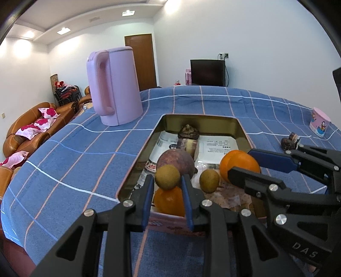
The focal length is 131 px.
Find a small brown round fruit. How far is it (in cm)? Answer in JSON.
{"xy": [167, 177], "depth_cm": 11.3}
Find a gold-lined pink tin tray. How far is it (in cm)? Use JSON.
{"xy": [240, 130], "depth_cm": 19.8}
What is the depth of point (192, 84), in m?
2.009
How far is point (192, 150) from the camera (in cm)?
18.6
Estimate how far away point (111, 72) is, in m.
0.261
